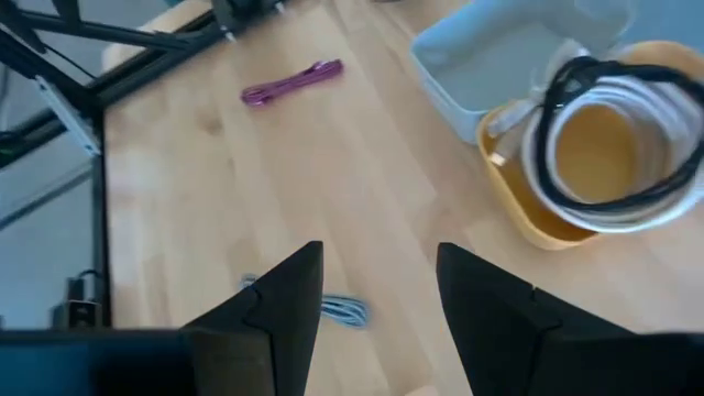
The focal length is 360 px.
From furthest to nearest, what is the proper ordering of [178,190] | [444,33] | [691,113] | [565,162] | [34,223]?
[34,223], [178,190], [444,33], [565,162], [691,113]

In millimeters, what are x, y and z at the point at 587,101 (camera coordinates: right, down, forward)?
(217, -87, 324)

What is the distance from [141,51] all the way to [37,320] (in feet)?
1.655

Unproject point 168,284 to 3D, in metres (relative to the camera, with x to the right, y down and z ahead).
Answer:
(-0.246, 0.118, 0.481)

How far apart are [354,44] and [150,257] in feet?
1.450

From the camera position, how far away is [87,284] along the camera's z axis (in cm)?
50.8

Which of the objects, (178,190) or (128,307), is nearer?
(128,307)

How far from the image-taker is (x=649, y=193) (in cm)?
28.6

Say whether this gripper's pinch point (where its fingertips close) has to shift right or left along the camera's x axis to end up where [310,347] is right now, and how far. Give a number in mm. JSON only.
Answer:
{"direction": "left", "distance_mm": 21}

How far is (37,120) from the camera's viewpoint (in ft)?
2.353

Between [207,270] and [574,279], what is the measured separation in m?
0.425

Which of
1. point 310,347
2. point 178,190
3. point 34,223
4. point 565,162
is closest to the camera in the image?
point 310,347

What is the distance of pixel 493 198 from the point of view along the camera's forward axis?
1.294 ft

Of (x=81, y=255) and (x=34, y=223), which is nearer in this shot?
(x=81, y=255)

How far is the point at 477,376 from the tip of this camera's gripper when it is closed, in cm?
4.1

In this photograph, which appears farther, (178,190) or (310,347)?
(178,190)

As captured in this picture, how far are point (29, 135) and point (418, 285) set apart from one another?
2.693ft

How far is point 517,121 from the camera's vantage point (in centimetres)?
31.2

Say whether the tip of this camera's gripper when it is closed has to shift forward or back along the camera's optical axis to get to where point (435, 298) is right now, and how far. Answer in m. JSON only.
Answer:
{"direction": "forward", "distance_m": 0.261}

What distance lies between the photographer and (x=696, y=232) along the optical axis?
0.324m

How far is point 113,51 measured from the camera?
2.492ft

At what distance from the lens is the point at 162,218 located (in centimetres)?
53.4

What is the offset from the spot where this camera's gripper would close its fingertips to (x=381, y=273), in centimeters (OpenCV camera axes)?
(2.4, 6.6, 28.9)

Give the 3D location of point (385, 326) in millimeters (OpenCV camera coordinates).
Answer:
(37, 135, 374)

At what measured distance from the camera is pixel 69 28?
1.865 feet

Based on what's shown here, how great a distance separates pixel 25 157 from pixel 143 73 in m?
0.306

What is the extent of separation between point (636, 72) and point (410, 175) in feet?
0.756
